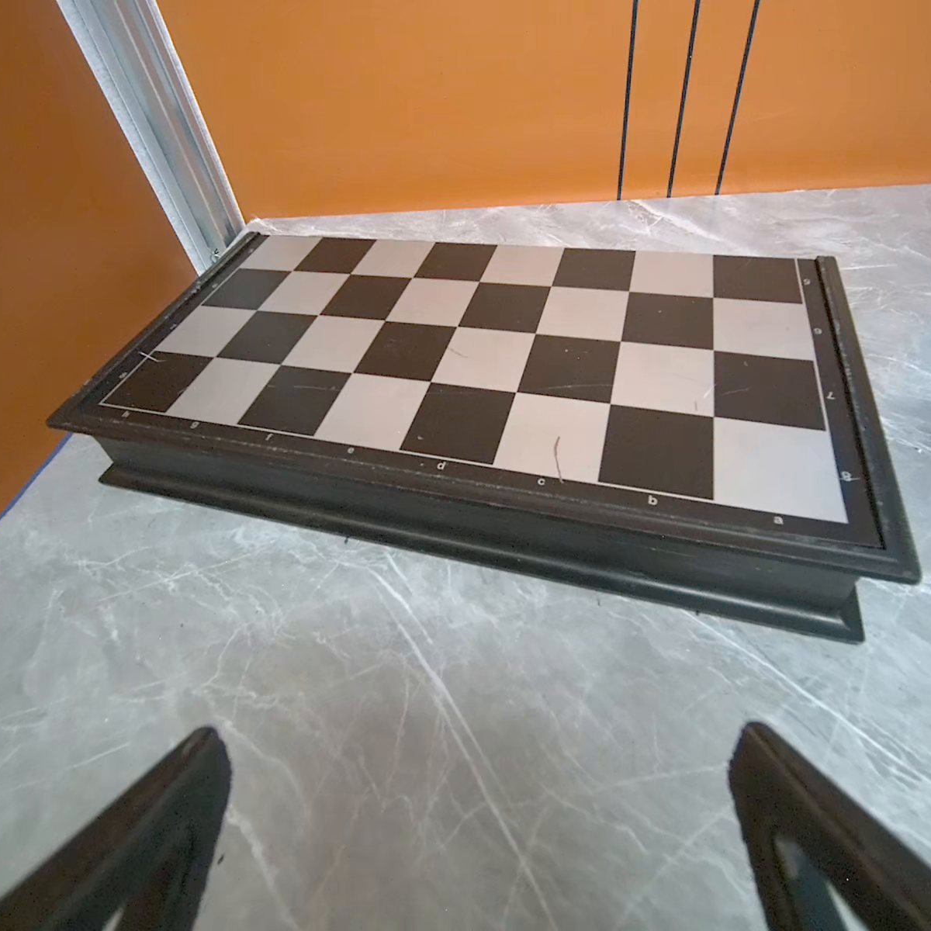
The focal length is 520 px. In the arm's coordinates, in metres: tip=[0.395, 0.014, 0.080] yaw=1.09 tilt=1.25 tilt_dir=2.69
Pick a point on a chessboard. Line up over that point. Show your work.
Chessboard: pixel (625, 389)
Where the gripper would land: (503, 837)
Error right in the picture ≈ 0.052 m
Error up in the picture ≈ 0.123 m
Picture right, in the arm's axes = (cos(yaw), sin(yaw)) = (cos(1.09), sin(1.09)) = (0.462, 0.887)
Picture up, in the arm's axes = (-sin(yaw), cos(yaw)) = (-0.887, 0.462)
Move = error right × picture right + error up × picture up = 0.052 × (0.462, 0.887) + 0.123 × (-0.887, 0.462) = (-0.085, 0.103) m
Target = tip + move = (0.395, 0.014) + (-0.085, 0.103) = (0.310, 0.117) m
Distance to move = √((-0.085)² + 0.103²) = 0.134 m
Lined up before moving (within 0.02 m)? 0.134 ≥ 0.02, so no
